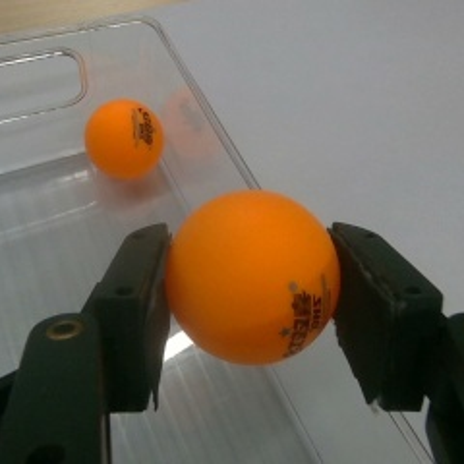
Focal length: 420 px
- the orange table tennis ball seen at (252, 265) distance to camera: 6.9 centimeters
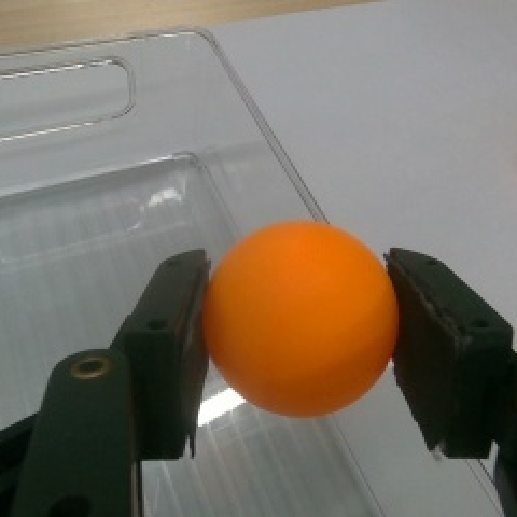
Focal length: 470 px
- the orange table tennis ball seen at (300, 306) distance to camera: 7.1 centimeters
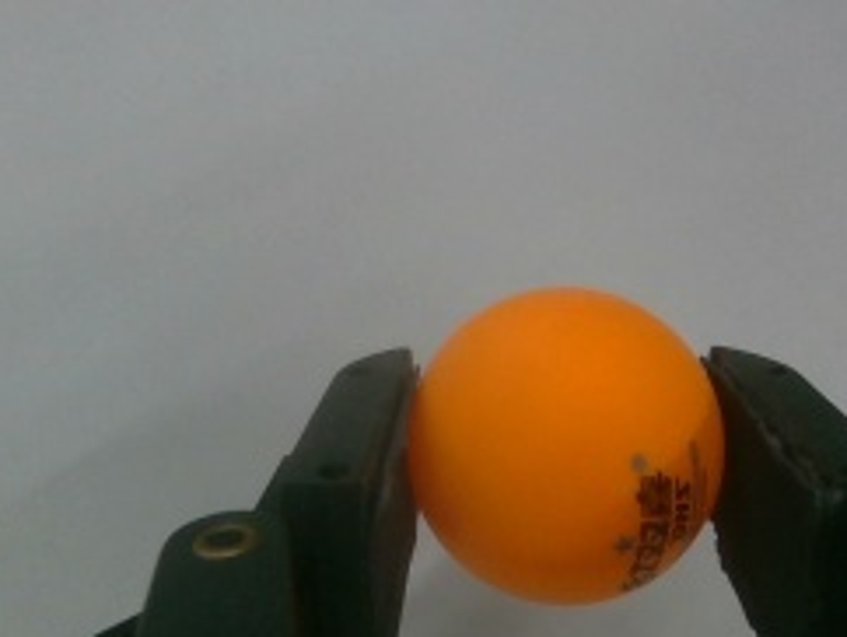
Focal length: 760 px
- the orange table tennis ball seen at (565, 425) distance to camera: 6.9 centimeters
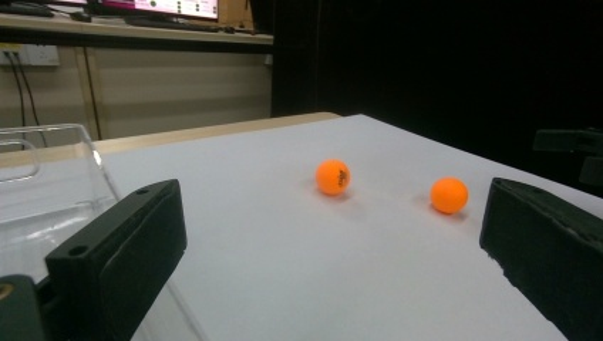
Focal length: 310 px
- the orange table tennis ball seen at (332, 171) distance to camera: 34.2 centimeters
